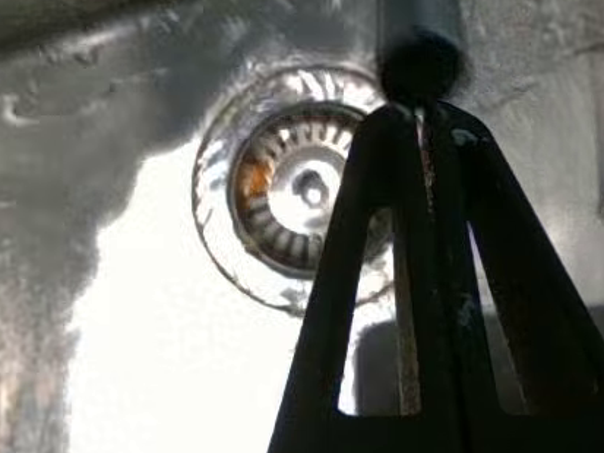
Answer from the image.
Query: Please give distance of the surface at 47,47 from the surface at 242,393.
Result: 18.3 centimetres
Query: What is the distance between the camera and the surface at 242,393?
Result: 46.0 centimetres
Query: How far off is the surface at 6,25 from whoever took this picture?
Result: 40.5 centimetres
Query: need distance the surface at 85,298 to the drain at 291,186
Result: 10.6 centimetres
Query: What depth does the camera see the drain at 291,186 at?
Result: 44.0 centimetres
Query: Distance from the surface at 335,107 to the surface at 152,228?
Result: 10.0 centimetres
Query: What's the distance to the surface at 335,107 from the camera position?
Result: 43.7 centimetres
